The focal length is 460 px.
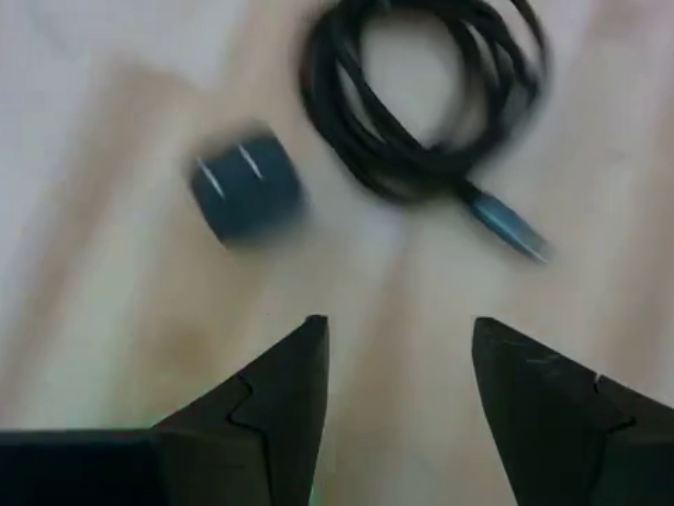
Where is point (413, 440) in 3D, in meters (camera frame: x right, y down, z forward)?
(0.031, 0.074, 0.178)

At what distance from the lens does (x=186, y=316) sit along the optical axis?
179mm

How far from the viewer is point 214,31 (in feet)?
0.60

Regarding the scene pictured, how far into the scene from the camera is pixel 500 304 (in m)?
0.18

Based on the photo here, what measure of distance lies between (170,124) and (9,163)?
62 millimetres

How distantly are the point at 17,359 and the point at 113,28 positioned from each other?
0.13m

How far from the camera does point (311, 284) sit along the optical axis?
0.18m

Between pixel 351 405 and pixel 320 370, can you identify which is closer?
pixel 320 370

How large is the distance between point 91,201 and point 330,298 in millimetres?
99

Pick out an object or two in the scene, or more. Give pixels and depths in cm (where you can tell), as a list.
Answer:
- tiny dark block [243, 190]: 14.1 cm
- black coiled cable [421, 97]

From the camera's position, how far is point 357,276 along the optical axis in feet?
0.59

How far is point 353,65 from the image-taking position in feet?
0.57

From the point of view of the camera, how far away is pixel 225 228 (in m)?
0.14

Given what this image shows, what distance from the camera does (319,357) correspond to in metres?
0.09

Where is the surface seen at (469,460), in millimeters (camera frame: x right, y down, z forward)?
(53, 83, 178)

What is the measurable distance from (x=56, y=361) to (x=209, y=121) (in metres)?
0.11

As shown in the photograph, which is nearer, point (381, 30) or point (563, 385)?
point (563, 385)

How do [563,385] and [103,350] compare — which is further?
[103,350]
